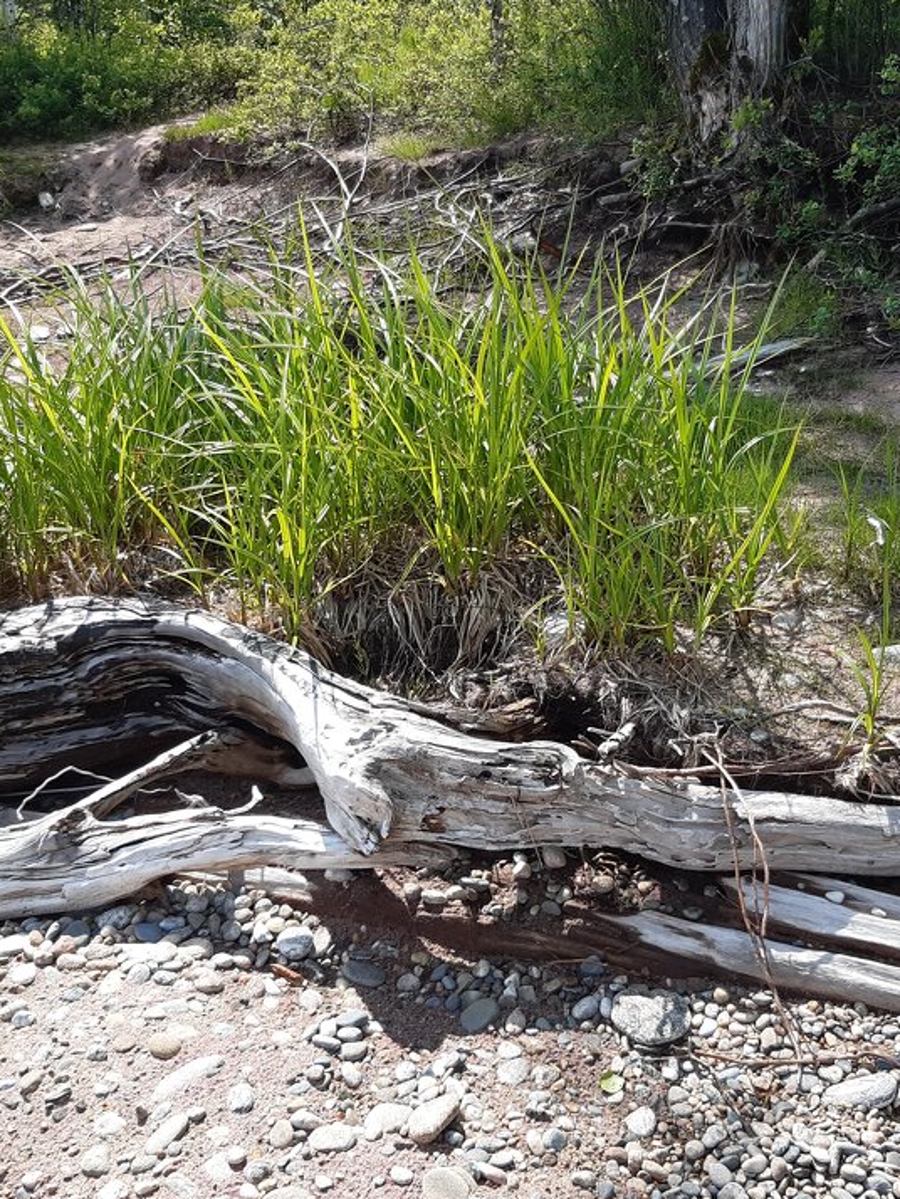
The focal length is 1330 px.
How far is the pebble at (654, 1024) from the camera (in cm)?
309.2
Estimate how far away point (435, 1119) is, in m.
2.820
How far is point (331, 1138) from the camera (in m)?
2.791
